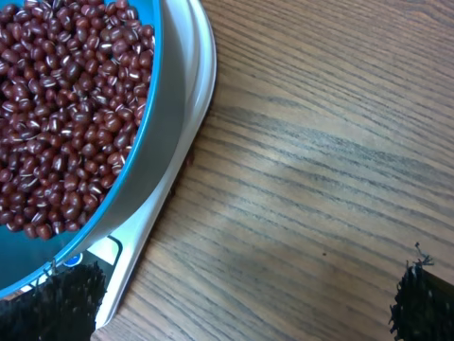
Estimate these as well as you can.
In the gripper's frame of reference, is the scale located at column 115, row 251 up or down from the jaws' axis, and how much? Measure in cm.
For the arm to point straight at the scale located at column 115, row 251, its up/down shift in the tool frame is 4.5 cm down.
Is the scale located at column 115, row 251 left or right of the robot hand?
That's left.
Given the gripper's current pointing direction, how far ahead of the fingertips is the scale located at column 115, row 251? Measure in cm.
Close to 6.9 cm.
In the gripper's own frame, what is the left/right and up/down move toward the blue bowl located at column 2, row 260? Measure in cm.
Shift 11.1 cm to the left and 2.1 cm down.
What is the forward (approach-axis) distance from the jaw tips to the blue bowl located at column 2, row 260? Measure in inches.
That'd be 1.3 in.
